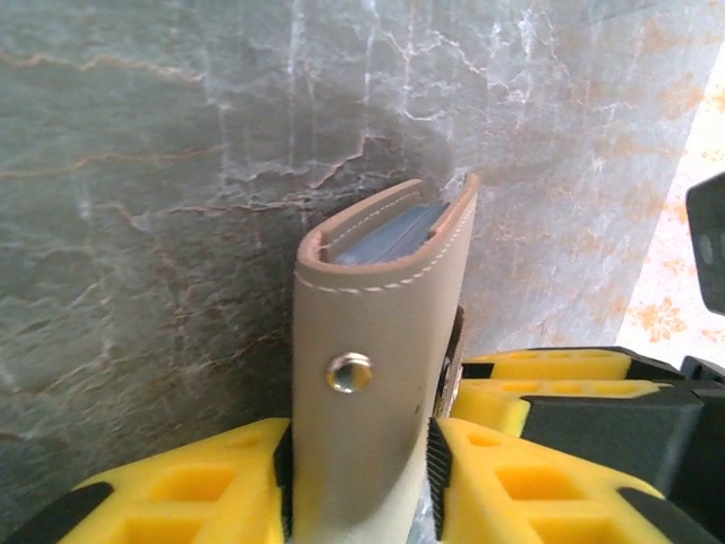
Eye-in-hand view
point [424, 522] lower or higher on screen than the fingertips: Lower.
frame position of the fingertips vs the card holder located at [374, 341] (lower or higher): Lower.
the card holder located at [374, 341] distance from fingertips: 36 mm.
